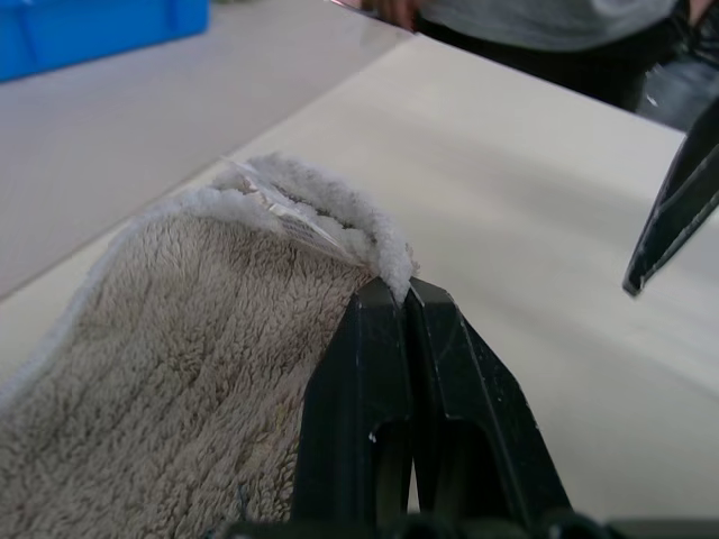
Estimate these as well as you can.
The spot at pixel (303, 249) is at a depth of 10.7 centimetres.
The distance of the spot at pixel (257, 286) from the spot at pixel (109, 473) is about 4.8 centimetres.
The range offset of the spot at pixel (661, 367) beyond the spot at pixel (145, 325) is 11.5 centimetres.
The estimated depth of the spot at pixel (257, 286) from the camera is 10.8 centimetres.
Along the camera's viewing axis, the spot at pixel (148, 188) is 25.1 centimetres out.
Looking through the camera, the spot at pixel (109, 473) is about 8.3 centimetres away.
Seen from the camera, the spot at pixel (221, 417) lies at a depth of 9.3 centimetres.
